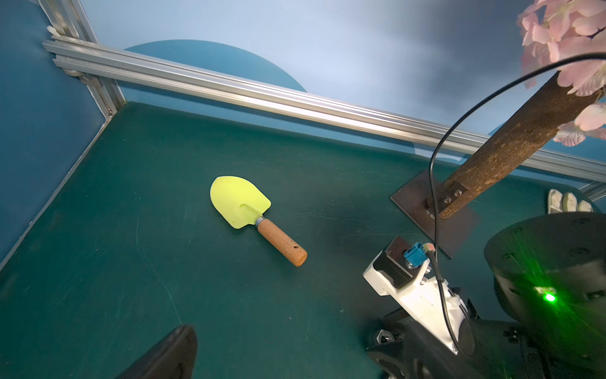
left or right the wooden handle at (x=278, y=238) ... left
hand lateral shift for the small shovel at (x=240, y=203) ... left by 9 cm
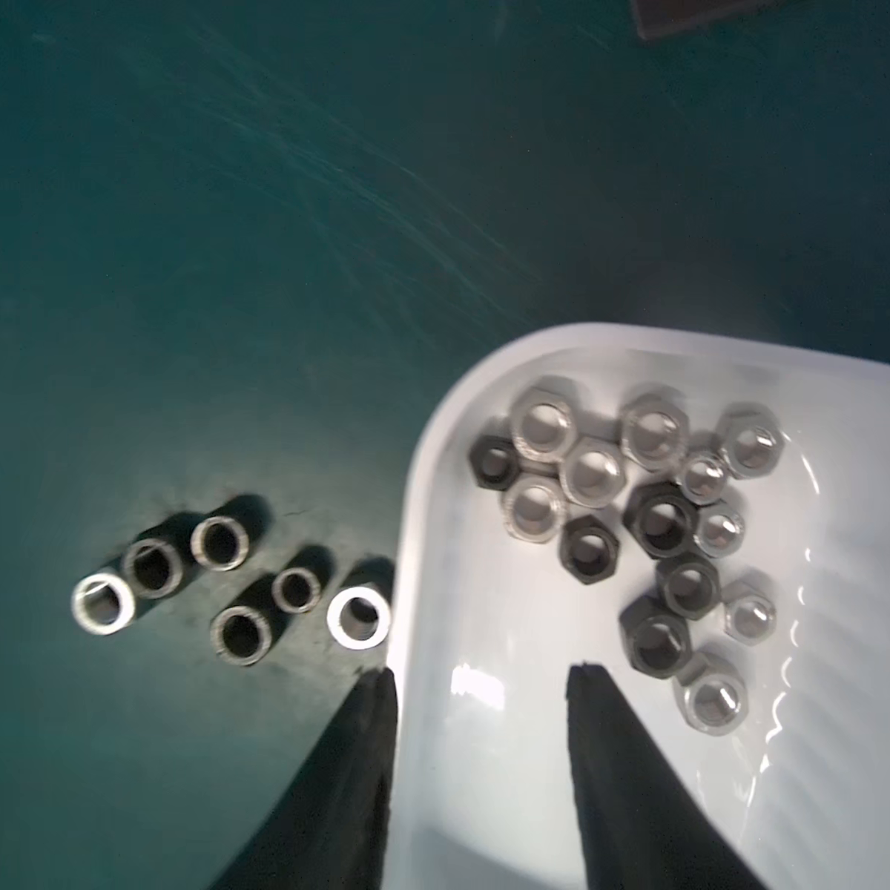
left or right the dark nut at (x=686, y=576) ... right
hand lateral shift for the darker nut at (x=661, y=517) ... right by 7 cm
